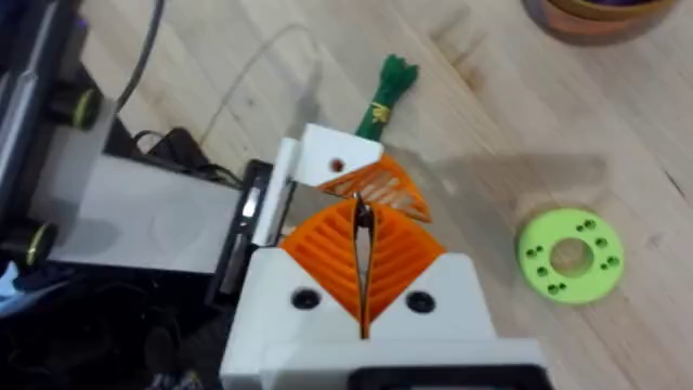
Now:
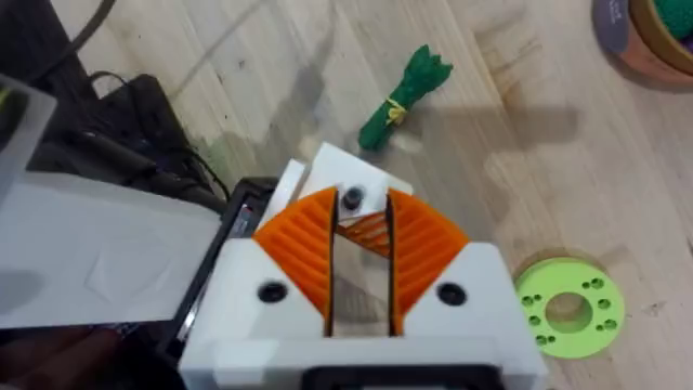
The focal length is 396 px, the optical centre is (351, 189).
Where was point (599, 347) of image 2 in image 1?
[607, 286]
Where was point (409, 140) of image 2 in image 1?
[397, 135]
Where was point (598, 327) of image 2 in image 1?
[602, 266]
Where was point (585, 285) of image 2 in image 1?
[579, 228]
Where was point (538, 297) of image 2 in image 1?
[540, 248]
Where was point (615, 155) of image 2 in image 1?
[576, 108]
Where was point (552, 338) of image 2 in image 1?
[563, 285]
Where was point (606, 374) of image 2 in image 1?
[626, 314]
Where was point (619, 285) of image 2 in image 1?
[613, 224]
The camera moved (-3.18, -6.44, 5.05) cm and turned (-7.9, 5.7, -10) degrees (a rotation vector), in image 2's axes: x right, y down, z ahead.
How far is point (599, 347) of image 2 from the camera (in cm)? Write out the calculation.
In image 1: (607, 286)
Lens distortion: small
Corrected for the turn = (607, 286) rotated by (7.9, -5.7, 10) degrees = (534, 262)
Disparity in y = 262 - 347 = -85 px
Pixels from centre = 262 - 189 = 73 px
Depth = (focal length * move down - pixels from centre * move ahead) / disparity = (396 * (-6.44) - 73 * 5.05) / (-85) = (-2550.24 - 368.65) / (-85) = -2918.89 / (-85) = 34.3 cm
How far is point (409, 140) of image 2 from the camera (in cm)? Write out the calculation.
In image 1: (397, 135)
Lens distortion: small
Corrected for the turn = (397, 135) rotated by (7.9, -5.7, 10) degrees = (372, 84)
Disparity in y = 84 - 140 = -56 px
Pixels from centre = 84 - 189 = -105 px
Depth = (focal length * move down - pixels from centre * move ahead) / disparity = (396 * (-6.44) - (-105) * 5.05) / (-56) = (-2550.24 - (-530.25)) / (-56) = -2019.99 / (-56) = 36.1 cm
